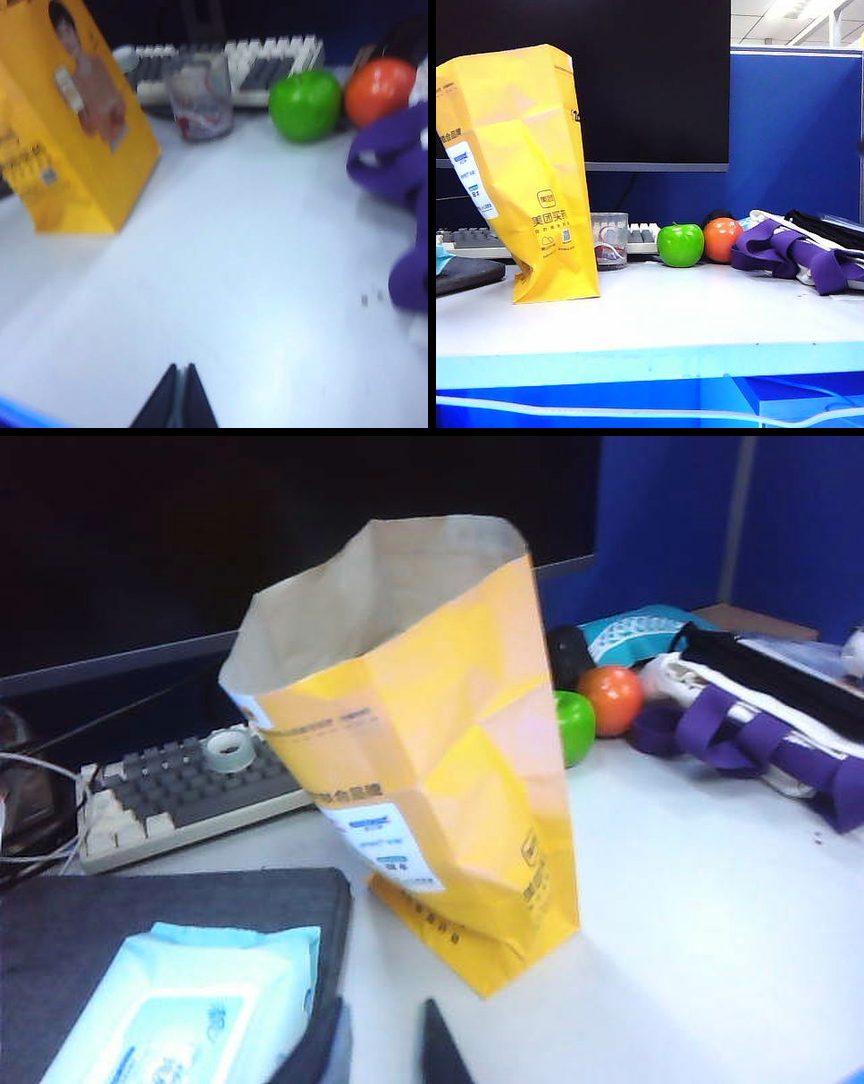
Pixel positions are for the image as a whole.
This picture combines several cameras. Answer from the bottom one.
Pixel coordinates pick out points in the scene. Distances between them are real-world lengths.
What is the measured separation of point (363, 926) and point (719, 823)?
0.321 meters

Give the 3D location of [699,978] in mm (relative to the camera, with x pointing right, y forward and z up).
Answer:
(168, 405, -142)

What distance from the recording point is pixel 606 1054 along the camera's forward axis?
36.3cm

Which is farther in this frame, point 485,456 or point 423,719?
point 485,456

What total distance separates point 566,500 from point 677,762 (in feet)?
0.964

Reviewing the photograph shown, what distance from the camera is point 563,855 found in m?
0.390

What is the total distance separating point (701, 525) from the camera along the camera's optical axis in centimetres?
89.9

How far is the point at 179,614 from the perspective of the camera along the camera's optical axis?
1.669ft

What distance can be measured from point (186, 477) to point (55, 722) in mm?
269

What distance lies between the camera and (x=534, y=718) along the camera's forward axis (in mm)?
316

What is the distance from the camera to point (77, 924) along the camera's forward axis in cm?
46.1

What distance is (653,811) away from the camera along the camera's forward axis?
0.565 meters

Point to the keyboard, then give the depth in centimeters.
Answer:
(176, 788), 58.2 centimeters

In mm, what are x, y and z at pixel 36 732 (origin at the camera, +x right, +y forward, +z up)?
(-374, 568, 27)

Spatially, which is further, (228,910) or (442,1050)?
(228,910)

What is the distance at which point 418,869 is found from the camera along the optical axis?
1.132 ft

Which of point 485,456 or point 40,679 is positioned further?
point 485,456

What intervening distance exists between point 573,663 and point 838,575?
407 millimetres
